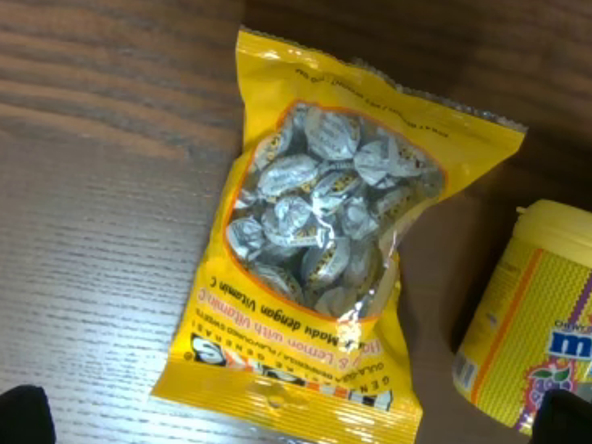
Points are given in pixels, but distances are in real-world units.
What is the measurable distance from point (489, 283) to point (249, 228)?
0.371ft

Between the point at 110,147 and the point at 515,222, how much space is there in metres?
0.19

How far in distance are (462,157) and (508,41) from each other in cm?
7.9

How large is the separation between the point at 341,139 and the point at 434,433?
16.9 cm

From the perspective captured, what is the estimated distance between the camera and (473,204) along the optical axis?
9.81 inches

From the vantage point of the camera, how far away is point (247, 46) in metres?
0.20

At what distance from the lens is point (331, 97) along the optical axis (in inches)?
7.72

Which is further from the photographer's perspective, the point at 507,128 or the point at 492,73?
the point at 492,73

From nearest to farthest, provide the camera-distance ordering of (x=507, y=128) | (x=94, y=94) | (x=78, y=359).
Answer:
(x=507, y=128), (x=94, y=94), (x=78, y=359)

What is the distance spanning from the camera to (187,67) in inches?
8.75

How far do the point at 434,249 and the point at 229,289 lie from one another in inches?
4.05

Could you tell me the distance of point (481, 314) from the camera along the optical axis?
232 millimetres

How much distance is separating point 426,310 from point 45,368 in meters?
0.18

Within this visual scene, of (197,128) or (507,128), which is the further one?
(197,128)

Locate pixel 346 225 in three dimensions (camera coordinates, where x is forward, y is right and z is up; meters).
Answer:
(0.201, 0.019, -0.001)

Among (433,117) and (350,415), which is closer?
(433,117)

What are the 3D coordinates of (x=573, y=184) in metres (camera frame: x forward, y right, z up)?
(0.253, 0.133, 0.018)

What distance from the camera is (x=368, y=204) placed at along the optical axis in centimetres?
19.8

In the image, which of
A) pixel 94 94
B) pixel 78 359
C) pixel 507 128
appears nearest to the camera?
pixel 507 128

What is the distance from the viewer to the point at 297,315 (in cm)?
20.0

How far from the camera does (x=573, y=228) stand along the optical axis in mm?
206

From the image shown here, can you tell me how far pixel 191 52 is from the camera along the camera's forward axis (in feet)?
0.73

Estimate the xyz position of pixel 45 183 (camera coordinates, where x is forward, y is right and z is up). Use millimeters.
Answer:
(224, -108, 17)
